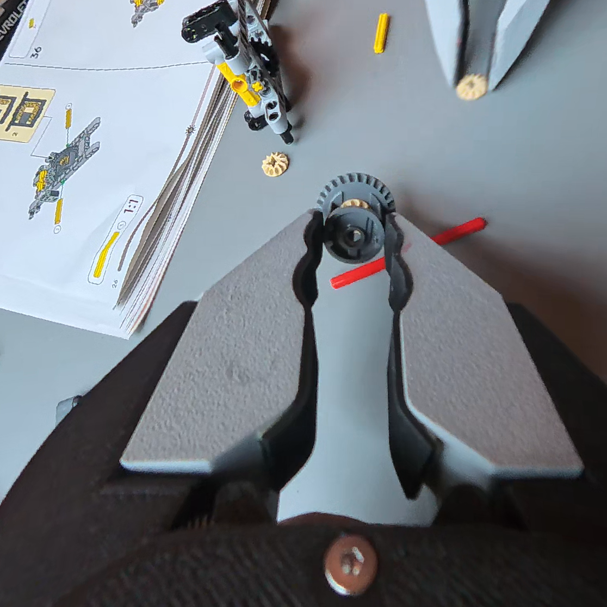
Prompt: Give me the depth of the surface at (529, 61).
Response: Close to 16.9cm.

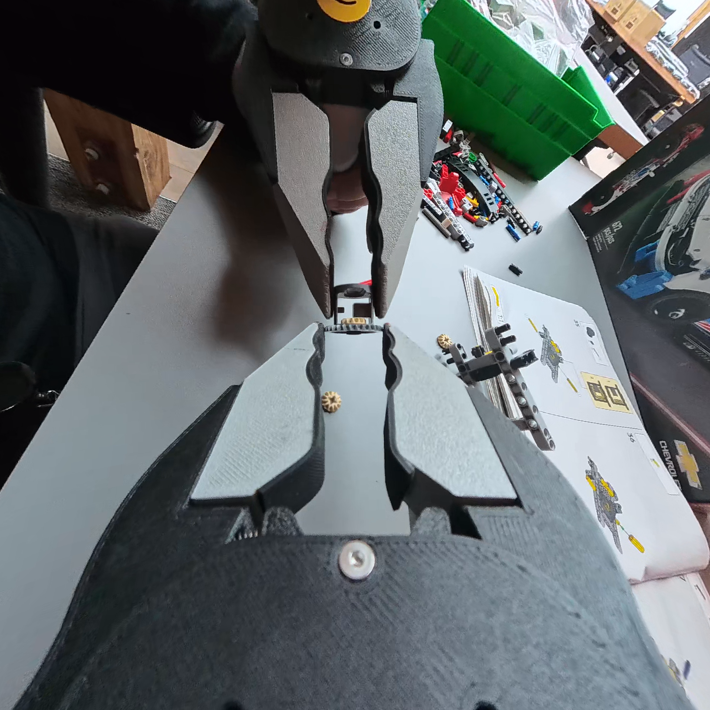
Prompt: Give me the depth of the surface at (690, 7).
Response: Close to 304.0cm.

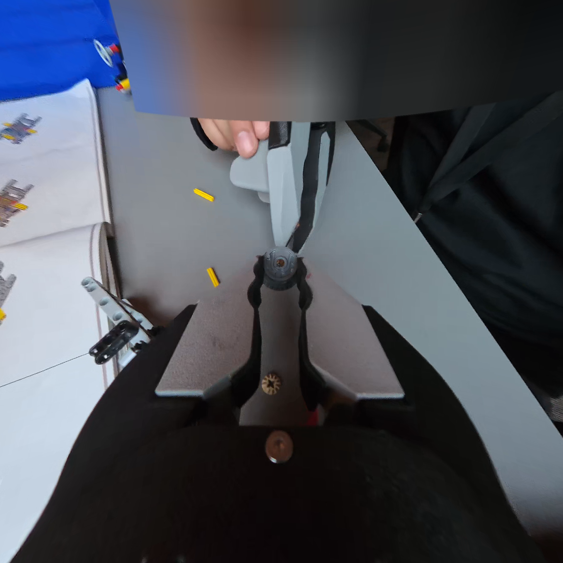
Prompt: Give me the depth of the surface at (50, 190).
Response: Close to 23.5cm.

